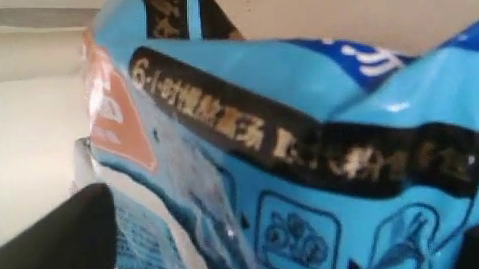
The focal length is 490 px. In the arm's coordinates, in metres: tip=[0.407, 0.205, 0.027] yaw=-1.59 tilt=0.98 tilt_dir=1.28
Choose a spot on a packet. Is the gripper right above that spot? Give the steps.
Packet: at (295, 169)
Spot straight below the gripper: (270, 217)
Error right in the image ≈ 0.036 m
Error up in the image ≈ 0.025 m
Image right, in the arm's axes = (cos(yaw), sin(yaw)) = (cos(-1.59), sin(-1.59)) = (-0.019, -1.000)
Image up, in the arm's axes = (-sin(yaw), cos(yaw)) = (1.000, -0.019)
Move = error right · image right + error up · image up = 0.036 · (-0.019, -1.000) + 0.025 · (1.000, -0.019) = (0.024, -0.036) m
Goal = tip + move = (0.407, 0.205) + (0.024, -0.036) = (0.431, 0.169) m
Length of the move = √(0.024² + (-0.036)²) = 0.043 m
Lined up (within 0.02 m)? 0.043 ≥ 0.02, so no
